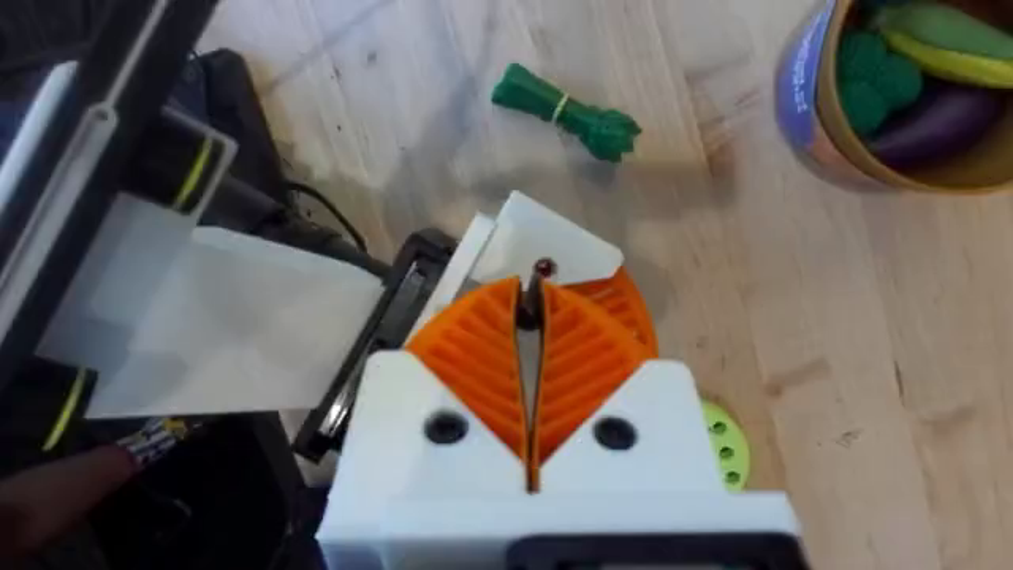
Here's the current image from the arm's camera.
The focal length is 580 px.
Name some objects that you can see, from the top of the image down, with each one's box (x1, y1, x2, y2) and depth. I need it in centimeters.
green toy cucumber: [875, 2, 1013, 60]; 31.4 cm
green toy asparagus bundle: [492, 63, 641, 163]; 37.2 cm
purple toy eggplant: [867, 81, 1008, 169]; 34.1 cm
lime green plastic disc: [703, 401, 750, 492]; 40.4 cm

